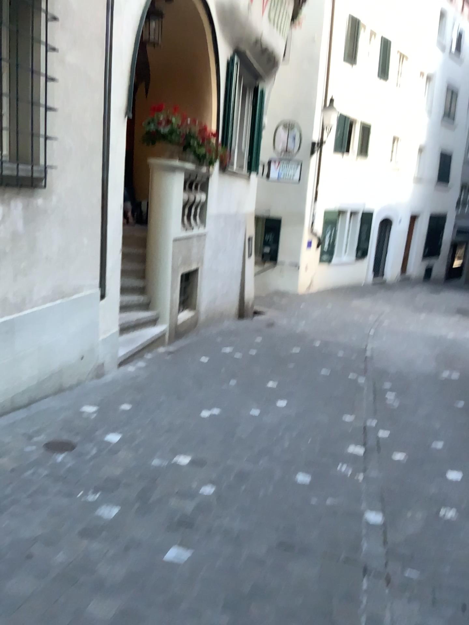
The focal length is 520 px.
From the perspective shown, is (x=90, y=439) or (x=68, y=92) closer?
(x=90, y=439)

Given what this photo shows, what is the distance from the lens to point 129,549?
7.05 feet

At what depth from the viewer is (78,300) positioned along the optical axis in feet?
13.9

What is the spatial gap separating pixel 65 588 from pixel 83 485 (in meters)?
0.77

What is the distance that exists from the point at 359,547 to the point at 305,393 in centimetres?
258

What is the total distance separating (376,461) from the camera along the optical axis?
3.50 m

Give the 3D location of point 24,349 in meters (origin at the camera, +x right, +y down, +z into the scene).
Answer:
(-1.42, 0.30, 3.56)

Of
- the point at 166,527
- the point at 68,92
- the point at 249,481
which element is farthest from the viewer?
the point at 68,92

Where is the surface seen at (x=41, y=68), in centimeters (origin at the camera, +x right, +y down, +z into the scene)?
(-128, -158, 347)

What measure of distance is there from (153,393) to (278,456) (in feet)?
4.64

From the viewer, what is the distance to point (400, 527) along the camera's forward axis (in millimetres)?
2627

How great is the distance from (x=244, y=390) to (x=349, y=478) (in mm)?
1774

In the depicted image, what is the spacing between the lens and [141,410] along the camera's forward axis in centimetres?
391

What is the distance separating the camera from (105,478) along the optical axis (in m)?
2.73

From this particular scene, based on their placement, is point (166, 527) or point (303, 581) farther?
point (166, 527)

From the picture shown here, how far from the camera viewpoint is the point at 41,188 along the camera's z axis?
3557mm

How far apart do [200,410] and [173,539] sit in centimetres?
185

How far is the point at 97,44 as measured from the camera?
398 centimetres

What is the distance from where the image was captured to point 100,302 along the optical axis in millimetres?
4617

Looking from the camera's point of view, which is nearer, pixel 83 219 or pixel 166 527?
pixel 166 527

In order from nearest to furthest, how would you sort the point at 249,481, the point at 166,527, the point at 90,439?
the point at 166,527 < the point at 249,481 < the point at 90,439

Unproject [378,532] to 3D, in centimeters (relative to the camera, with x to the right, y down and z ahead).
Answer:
(71, 111, 256)

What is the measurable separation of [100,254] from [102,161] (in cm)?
78
